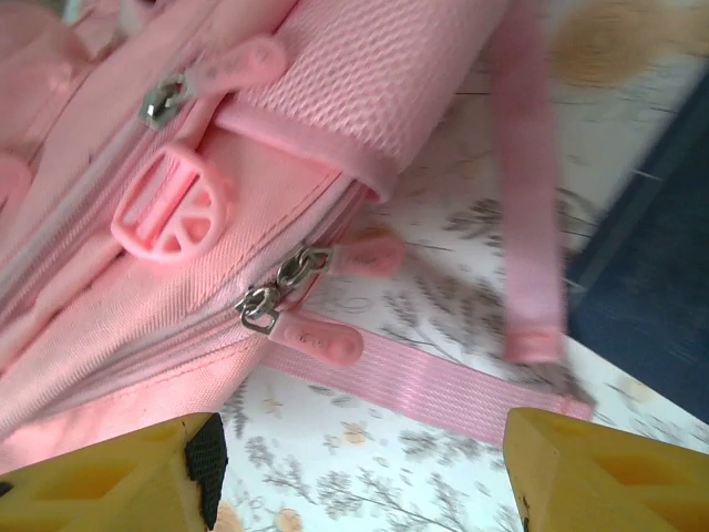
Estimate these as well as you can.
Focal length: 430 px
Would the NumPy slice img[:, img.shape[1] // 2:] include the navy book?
yes
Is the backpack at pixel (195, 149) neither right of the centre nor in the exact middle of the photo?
yes
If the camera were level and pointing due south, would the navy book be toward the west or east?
west
